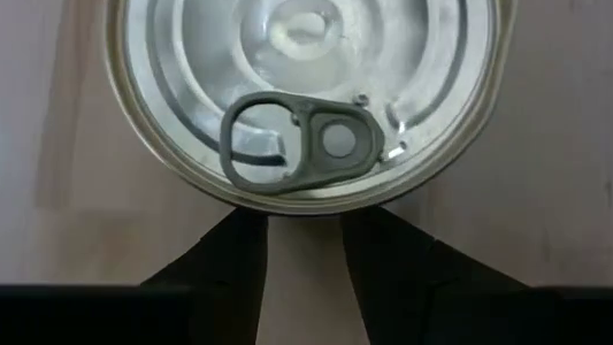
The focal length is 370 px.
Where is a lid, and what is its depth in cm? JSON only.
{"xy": [339, 16], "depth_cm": 9.2}
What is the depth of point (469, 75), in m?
0.080
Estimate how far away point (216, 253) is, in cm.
6.8
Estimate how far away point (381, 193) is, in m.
0.080
